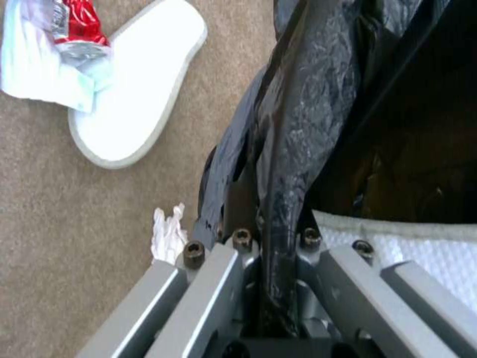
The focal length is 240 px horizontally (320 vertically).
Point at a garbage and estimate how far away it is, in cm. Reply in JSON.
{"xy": [169, 237], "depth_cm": 35.0}
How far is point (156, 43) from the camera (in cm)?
33.4
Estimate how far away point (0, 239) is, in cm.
24.1
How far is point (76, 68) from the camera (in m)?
0.273
